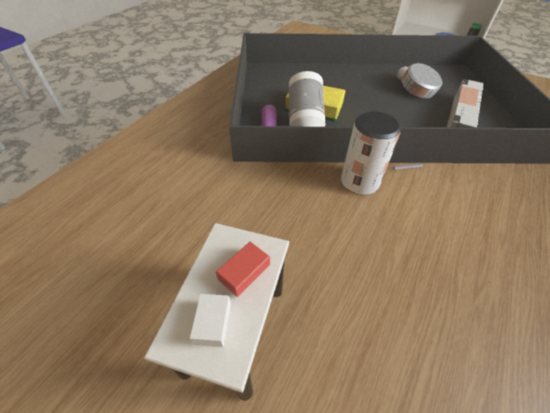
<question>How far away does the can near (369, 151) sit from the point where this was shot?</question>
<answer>~17.6 inches</answer>
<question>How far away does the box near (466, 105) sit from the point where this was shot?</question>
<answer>~24.2 inches</answer>
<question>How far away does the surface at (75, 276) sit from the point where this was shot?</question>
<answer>~16.3 inches</answer>
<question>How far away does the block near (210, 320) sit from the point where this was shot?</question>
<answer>~10.3 inches</answer>
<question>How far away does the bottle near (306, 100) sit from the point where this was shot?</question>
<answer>~22.2 inches</answer>
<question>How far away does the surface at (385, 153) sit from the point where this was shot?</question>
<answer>~17.7 inches</answer>
